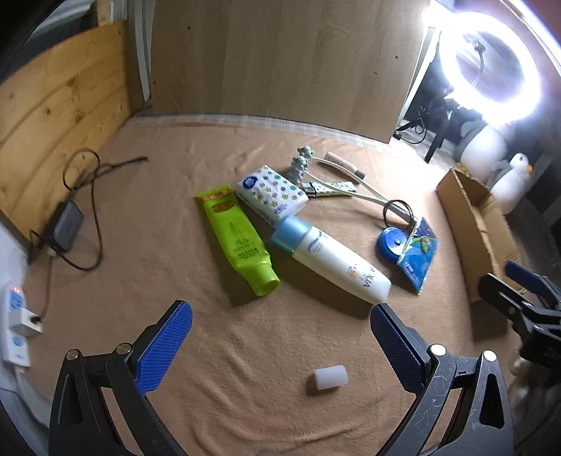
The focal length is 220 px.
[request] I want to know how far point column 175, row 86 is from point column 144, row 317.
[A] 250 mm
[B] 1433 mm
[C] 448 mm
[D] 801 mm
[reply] [C] 448 mm
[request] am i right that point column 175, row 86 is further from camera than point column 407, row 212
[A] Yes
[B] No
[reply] [A] Yes
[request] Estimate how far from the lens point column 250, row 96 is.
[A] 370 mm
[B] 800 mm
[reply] [A] 370 mm
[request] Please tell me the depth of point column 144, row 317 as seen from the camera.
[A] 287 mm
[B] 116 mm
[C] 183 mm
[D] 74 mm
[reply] [C] 183 mm
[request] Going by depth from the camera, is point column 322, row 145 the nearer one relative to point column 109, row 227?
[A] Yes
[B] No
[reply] [B] No
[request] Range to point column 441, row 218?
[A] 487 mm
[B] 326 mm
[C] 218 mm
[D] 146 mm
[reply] [B] 326 mm
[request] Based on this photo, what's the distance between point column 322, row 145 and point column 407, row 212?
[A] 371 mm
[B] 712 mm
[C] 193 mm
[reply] [C] 193 mm
